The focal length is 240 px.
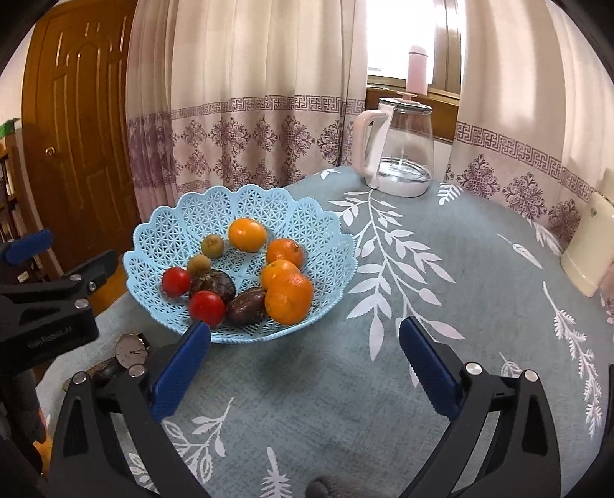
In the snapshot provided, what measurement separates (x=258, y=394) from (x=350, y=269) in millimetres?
124

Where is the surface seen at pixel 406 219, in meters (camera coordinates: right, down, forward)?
(0.160, -0.053, 0.350)

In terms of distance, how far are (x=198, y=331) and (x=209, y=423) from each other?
93mm

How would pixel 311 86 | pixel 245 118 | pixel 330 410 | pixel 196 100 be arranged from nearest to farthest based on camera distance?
1. pixel 330 410
2. pixel 311 86
3. pixel 245 118
4. pixel 196 100

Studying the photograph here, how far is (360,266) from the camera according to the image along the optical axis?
0.26 meters

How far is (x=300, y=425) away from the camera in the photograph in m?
0.13

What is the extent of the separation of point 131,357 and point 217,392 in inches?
3.28

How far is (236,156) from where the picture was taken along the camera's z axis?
77.1 centimetres

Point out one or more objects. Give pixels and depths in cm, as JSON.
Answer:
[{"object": "pink handle", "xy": [359, 143], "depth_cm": 37.7}, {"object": "wristwatch", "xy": [130, 350], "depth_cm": 14.7}, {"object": "light blue lattice basket", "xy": [307, 222], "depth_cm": 27.7}]

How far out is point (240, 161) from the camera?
780 mm

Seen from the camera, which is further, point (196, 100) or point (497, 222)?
point (196, 100)

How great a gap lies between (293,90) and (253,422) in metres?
0.80

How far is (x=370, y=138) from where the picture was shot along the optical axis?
39.4 centimetres

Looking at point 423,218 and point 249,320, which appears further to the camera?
point 423,218

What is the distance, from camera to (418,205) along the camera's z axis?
39.4 cm

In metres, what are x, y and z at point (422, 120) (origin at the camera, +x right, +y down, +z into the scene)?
(0.220, -0.249, 0.354)

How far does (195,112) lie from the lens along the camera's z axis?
907mm

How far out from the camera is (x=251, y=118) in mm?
706
